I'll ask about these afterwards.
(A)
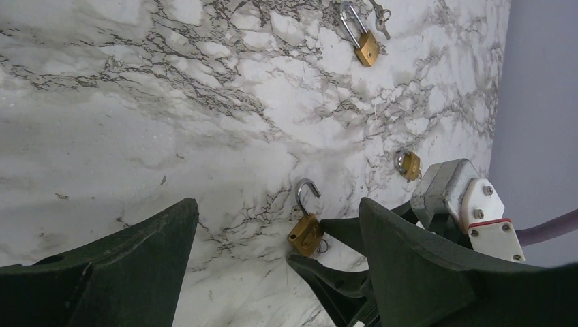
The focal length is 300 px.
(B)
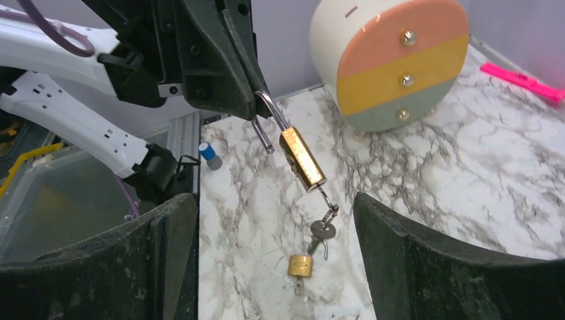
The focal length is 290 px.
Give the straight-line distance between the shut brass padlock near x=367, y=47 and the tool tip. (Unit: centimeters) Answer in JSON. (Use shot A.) {"estimate_cm": 24.3}
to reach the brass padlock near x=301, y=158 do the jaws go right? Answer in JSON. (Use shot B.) {"estimate": true}
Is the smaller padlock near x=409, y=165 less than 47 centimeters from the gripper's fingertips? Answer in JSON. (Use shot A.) {"estimate": true}
